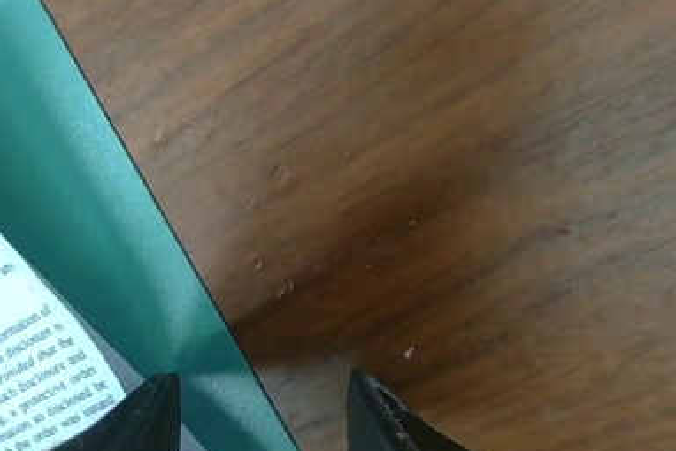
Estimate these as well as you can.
Prompt: How far laterally do the gripper fingers have to travel to be aligned with the folder @ column 2, row 103?
(a) left: 5.4 cm
(b) right: 5.4 cm
Response: a

Prompt: how far till the fingertips are even with the folder @ column 2, row 103
(a) 4.2 cm
(b) 2.4 cm
Response: a

